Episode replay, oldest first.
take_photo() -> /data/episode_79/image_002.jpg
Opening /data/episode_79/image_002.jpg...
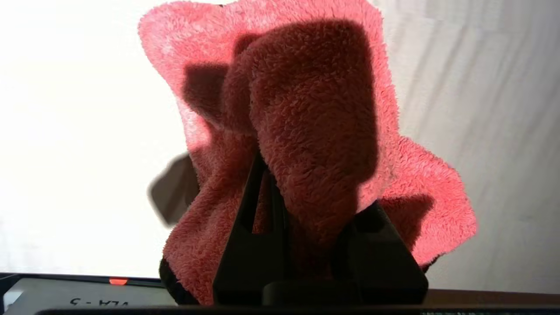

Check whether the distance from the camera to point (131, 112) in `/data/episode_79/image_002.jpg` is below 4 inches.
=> Nope.
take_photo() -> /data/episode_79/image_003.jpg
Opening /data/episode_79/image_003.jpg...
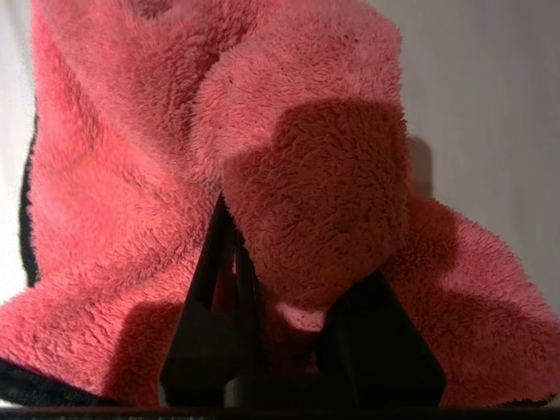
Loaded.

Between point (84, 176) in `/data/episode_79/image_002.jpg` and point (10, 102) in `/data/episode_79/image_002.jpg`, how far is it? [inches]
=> 2.2
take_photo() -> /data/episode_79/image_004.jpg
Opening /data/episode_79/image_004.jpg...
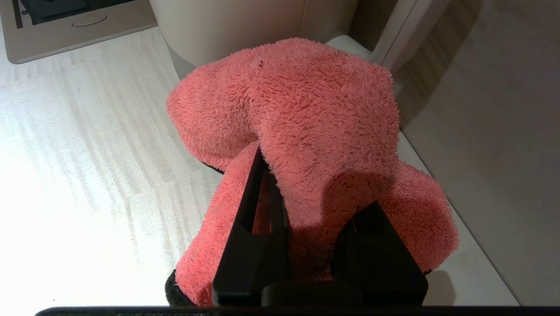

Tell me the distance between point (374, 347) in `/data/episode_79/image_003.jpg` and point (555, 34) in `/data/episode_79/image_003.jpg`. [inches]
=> 7.8
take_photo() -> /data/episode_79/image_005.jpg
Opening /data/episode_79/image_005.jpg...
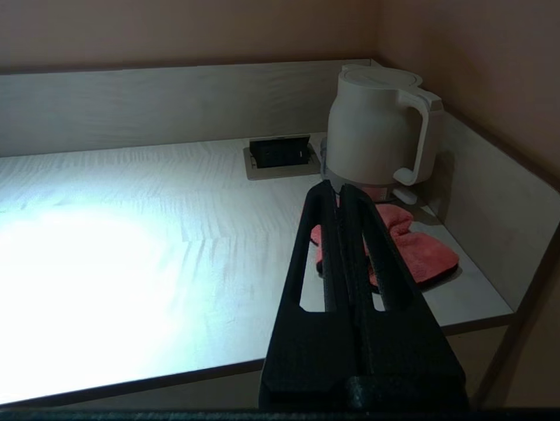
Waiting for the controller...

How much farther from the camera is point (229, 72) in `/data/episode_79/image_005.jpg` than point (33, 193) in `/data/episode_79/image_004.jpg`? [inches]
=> 20.6
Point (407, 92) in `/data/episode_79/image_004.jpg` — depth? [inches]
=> 8.1
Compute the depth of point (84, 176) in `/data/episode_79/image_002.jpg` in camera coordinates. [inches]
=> 6.9
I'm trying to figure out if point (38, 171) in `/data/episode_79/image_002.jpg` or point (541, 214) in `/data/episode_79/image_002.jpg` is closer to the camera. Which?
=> point (38, 171) in `/data/episode_79/image_002.jpg`
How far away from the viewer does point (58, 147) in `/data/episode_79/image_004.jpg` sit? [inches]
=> 8.8
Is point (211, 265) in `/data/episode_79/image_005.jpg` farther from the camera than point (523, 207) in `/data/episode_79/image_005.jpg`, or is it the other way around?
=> point (211, 265) in `/data/episode_79/image_005.jpg`
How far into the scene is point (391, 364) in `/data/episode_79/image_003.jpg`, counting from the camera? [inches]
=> 2.8
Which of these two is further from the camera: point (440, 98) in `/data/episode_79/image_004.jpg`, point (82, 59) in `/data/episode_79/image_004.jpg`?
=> point (82, 59) in `/data/episode_79/image_004.jpg`
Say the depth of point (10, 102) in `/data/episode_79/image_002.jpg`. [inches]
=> 6.2
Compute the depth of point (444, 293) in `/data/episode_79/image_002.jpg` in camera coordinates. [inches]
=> 9.7
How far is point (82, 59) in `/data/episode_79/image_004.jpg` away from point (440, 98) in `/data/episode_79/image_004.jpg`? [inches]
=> 11.9
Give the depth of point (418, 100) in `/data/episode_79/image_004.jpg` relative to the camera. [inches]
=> 7.8
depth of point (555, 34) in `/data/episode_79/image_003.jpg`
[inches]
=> 7.5
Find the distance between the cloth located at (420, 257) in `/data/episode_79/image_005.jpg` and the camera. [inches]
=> 18.2
